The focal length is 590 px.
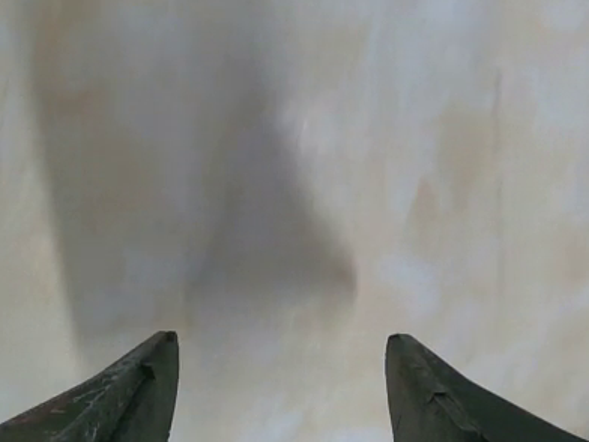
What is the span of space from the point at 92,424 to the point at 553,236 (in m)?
0.144

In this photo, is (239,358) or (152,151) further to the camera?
(239,358)

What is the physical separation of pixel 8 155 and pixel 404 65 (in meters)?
0.098

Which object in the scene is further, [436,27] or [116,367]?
[436,27]

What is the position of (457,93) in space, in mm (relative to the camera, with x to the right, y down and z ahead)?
(43, -33, 157)

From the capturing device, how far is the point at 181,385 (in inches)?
6.45

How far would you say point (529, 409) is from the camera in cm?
19.6

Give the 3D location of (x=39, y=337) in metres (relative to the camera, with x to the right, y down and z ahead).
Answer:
(-0.066, 0.030, 0.150)

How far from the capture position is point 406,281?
0.170 metres

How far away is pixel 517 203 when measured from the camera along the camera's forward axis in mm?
171

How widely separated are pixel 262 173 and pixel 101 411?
3.03 inches

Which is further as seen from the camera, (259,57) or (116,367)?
(259,57)

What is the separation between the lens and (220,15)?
139mm

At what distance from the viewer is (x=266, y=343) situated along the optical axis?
0.545 ft

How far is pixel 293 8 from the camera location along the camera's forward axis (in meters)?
0.142

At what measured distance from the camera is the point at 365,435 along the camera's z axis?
0.601 feet

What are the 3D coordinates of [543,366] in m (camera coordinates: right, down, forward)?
(0.083, 0.048, 0.191)

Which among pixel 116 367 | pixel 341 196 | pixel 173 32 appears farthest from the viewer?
pixel 341 196

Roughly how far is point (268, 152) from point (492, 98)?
6.2cm

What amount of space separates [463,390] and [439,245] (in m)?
0.073

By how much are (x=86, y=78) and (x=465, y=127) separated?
97 mm

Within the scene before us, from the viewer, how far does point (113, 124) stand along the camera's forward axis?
0.460ft

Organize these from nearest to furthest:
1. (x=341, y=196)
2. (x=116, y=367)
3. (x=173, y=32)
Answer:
1. (x=116, y=367)
2. (x=173, y=32)
3. (x=341, y=196)
